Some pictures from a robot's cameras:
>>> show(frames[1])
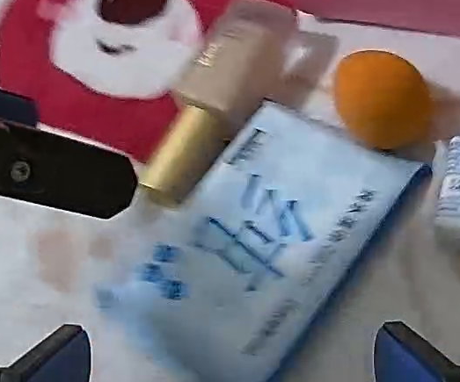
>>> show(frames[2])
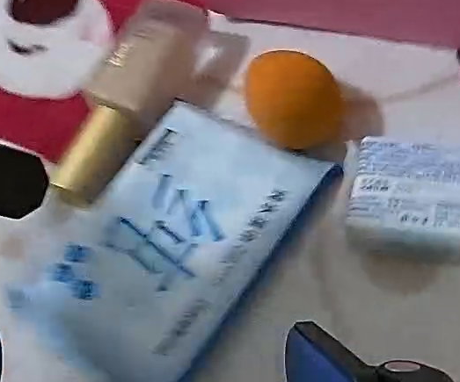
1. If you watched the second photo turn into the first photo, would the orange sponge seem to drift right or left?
right
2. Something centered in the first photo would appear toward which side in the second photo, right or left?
left
